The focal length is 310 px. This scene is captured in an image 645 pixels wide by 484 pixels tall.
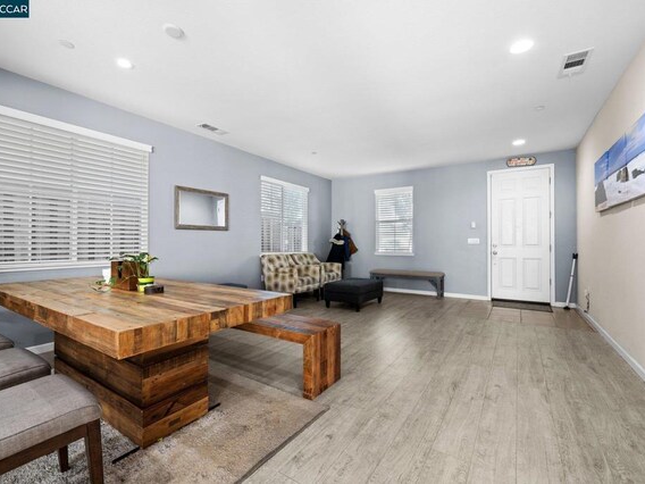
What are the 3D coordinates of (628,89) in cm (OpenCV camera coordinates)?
(273, -137, 275)

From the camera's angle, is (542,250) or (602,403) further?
(542,250)

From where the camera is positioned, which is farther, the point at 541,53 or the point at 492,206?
the point at 492,206

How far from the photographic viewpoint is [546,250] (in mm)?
5310

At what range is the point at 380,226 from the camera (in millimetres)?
6963

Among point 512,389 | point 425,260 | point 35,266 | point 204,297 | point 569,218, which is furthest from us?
point 425,260

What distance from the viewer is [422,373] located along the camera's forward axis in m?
2.55

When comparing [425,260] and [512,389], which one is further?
[425,260]

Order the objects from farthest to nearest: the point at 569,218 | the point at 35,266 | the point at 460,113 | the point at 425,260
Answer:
the point at 425,260, the point at 569,218, the point at 460,113, the point at 35,266

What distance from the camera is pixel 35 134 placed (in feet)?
9.86

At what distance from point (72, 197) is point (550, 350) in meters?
5.17

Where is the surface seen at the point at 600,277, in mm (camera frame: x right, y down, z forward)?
(3263, 419, 3624)

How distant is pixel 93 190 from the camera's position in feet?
11.2

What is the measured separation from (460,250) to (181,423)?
5.61m

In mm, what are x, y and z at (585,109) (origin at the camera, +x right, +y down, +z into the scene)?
(3063, -1544, 3591)

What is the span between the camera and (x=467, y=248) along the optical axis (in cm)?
597

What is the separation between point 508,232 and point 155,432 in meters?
5.96

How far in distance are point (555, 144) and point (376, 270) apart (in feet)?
12.2

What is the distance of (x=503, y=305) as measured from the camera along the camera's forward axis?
5295 mm

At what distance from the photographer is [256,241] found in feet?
18.0

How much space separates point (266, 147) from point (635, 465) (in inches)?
199

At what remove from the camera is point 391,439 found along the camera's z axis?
1698 millimetres

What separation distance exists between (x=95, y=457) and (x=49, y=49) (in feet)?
10.1
